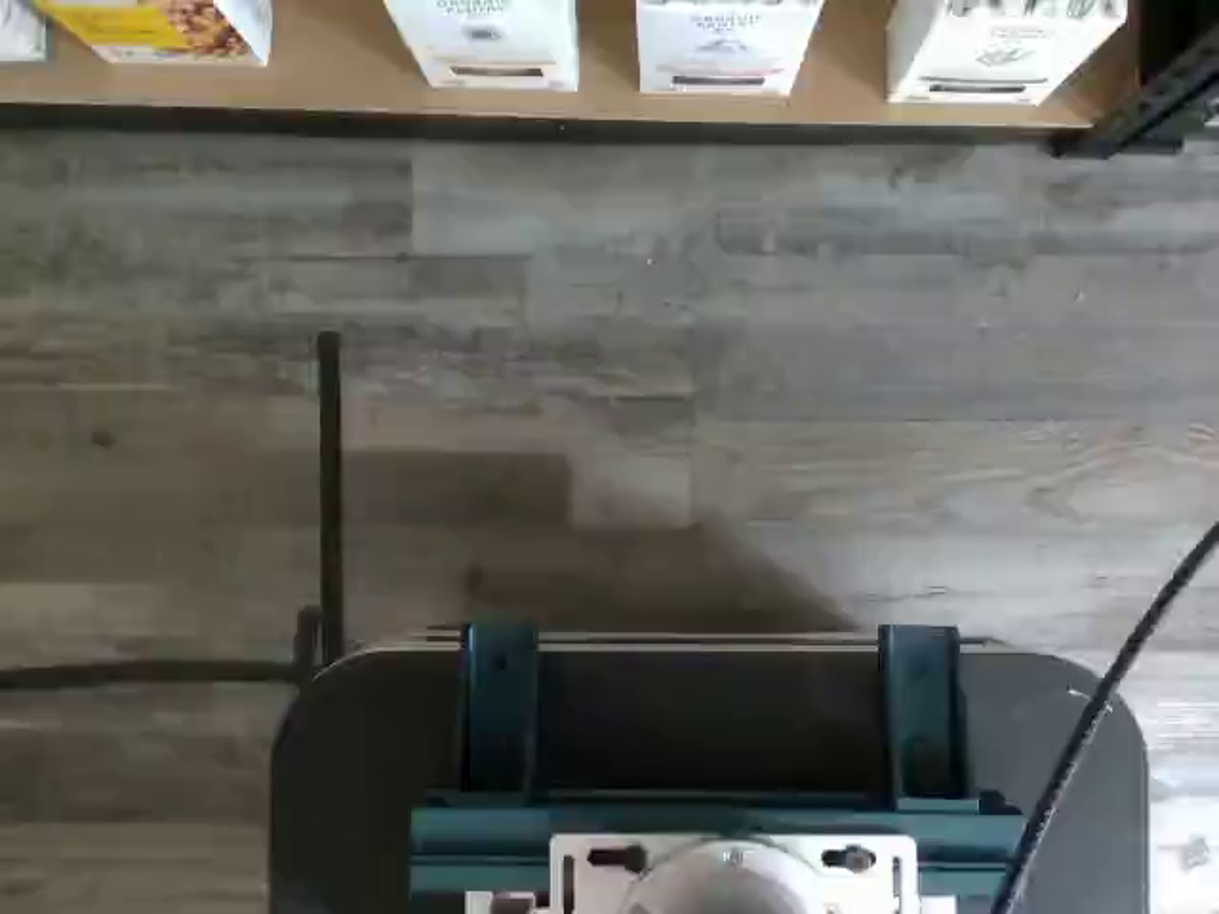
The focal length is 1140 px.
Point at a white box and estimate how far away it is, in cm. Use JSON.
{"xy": [467, 42], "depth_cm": 88.1}
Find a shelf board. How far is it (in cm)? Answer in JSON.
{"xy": [339, 58], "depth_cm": 95.0}
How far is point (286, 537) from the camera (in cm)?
101.0
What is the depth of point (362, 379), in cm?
100.3
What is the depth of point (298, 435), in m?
1.007
